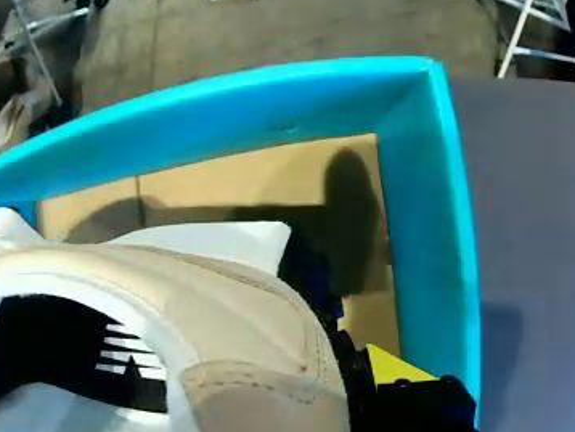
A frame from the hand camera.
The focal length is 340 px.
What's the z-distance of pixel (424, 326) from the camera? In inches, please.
7.9 in

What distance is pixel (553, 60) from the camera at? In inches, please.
36.0 in

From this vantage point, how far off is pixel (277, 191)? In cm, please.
27.4 cm

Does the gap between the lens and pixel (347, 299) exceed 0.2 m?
yep

